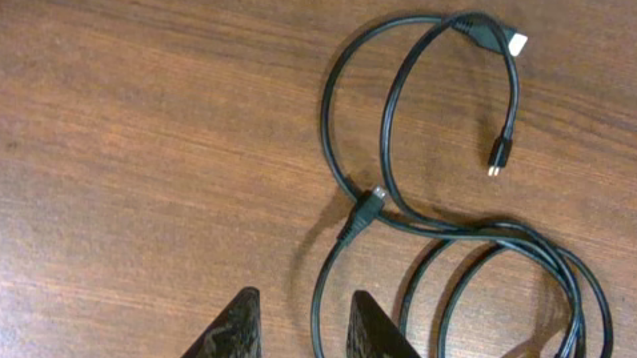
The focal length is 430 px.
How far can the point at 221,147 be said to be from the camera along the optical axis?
28.8 centimetres

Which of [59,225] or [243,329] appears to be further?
[59,225]

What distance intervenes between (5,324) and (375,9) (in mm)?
318

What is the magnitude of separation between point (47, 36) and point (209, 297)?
0.201 m

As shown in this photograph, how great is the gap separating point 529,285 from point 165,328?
0.252 m

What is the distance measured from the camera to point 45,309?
270mm

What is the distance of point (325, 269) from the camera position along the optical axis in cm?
27.4

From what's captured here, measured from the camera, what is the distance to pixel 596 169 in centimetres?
32.4

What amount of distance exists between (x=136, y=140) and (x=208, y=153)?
4.7cm

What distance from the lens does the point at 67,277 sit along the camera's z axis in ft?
0.894

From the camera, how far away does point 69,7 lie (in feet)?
0.912

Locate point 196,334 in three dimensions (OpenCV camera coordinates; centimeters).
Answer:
(-7.9, 10.0, 28.2)

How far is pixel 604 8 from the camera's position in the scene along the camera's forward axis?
1.086 ft

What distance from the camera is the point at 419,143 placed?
30.6cm

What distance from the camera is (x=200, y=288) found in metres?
0.283

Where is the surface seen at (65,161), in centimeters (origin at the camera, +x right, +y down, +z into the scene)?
(-16.2, -1.1, 27.5)

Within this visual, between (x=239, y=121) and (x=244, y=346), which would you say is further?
(x=239, y=121)

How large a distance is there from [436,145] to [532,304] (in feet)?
0.435

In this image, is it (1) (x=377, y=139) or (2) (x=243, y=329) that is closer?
(2) (x=243, y=329)

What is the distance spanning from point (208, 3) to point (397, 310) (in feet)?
0.812

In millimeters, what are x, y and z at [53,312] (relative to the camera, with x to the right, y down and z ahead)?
(-165, 83, 271)
